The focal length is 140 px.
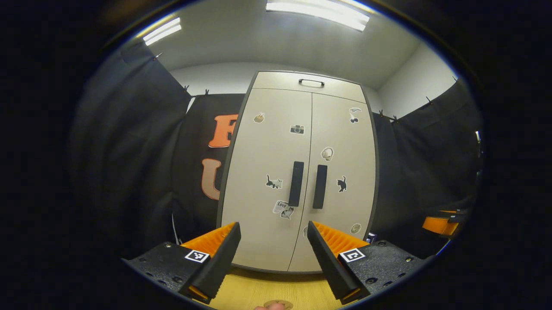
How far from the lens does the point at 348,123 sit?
456 mm

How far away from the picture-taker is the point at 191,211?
2.755 ft

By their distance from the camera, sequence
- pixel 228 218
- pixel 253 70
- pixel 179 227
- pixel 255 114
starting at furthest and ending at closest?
1. pixel 253 70
2. pixel 179 227
3. pixel 255 114
4. pixel 228 218

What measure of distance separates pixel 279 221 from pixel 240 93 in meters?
1.24

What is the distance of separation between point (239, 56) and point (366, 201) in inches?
86.83

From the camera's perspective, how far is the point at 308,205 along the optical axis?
39.8 cm

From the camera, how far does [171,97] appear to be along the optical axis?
71.7 cm

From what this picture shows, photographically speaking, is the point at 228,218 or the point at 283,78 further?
the point at 283,78

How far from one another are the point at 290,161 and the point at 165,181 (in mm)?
875

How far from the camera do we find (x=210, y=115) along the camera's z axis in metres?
1.00

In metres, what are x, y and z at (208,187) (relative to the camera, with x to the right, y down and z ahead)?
(-0.474, 0.244, 0.882)

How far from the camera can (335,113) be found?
471mm

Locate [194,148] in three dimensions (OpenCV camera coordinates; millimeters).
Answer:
(-622, -76, 933)

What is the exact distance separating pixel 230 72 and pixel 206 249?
6.399 feet

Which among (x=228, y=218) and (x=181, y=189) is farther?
(x=181, y=189)

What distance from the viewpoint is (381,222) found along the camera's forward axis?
671 millimetres

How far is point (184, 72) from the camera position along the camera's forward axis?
141.4 cm

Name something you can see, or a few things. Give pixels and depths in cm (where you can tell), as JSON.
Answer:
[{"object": "bottle cap", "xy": [286, 304]}, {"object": "cabinet", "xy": [297, 172], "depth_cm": 41.7}, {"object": "wooden table", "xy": [267, 286]}]
